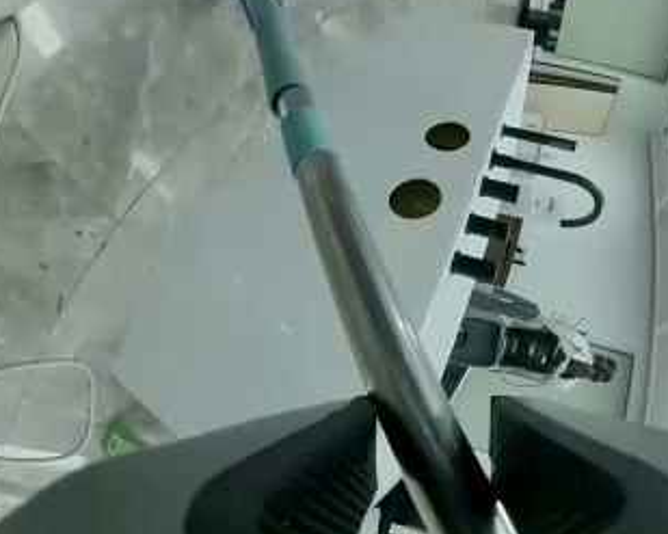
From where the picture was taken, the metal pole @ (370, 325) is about 0.1 meters away.
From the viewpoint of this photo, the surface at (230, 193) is 0.8 meters away.
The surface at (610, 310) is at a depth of 3.0 meters.
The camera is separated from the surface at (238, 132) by 0.8 meters.
